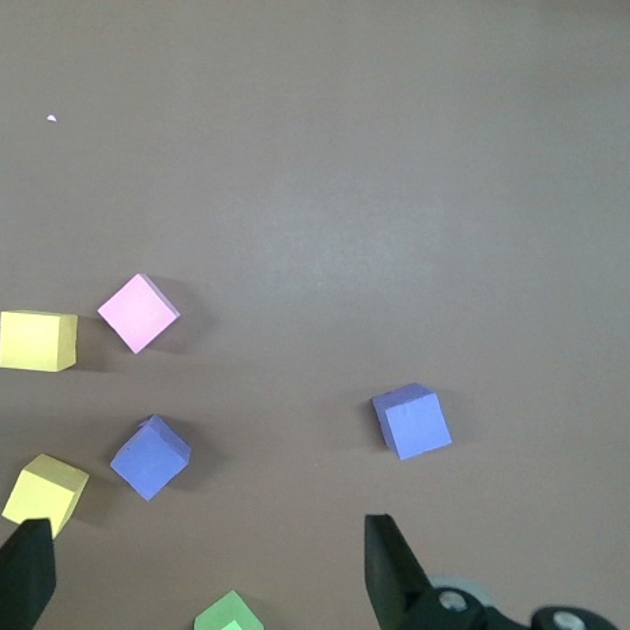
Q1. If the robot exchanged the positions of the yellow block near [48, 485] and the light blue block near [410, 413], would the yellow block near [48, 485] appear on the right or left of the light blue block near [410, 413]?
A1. Right.

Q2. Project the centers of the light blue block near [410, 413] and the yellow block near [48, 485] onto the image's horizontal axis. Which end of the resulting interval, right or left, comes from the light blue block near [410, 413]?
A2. Right.

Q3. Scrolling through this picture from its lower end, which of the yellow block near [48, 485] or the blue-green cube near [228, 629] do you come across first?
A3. The blue-green cube.

